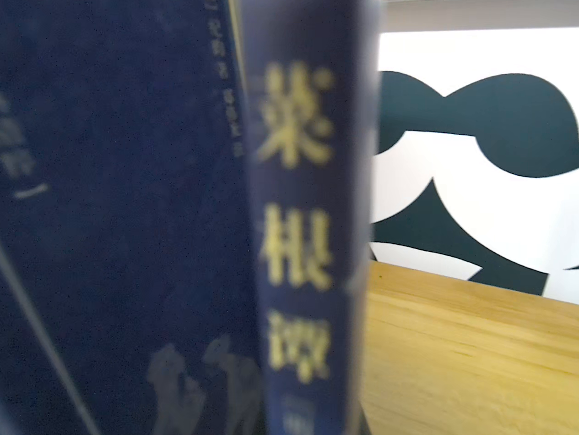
Report the depth difference of point <515, 193> with respect to the shelf located at <523, 373>.
around 10.7 cm
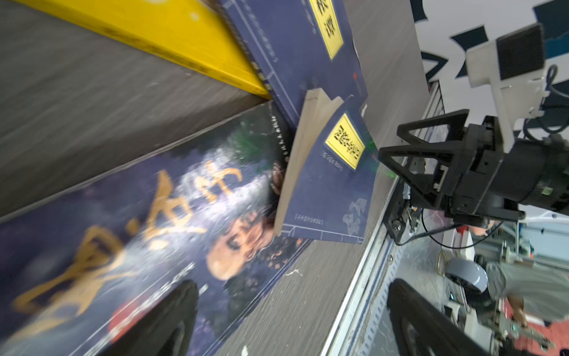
Report the depth difference of point <202, 90> with respect to the loose portrait book located at <130, 237>.
around 4.0 cm
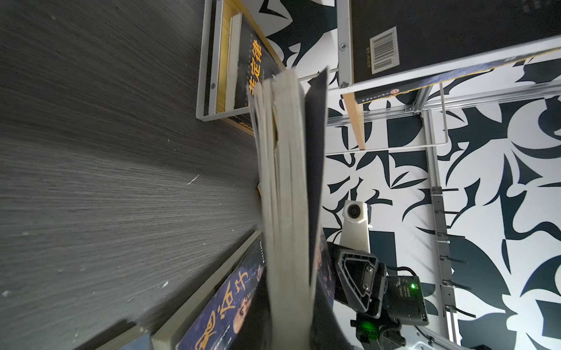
Report the depth difference of point <403, 166> with respect to point <297, 169>.
around 74.7 cm
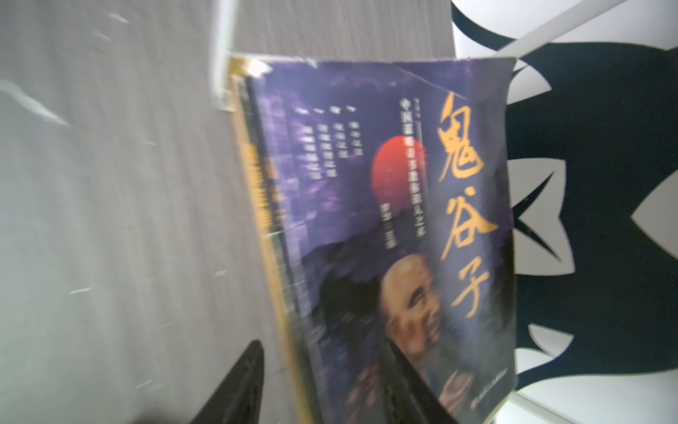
Report the depth difference of point <425, 78> with respect to point <315, 181>.
around 2.2 cm
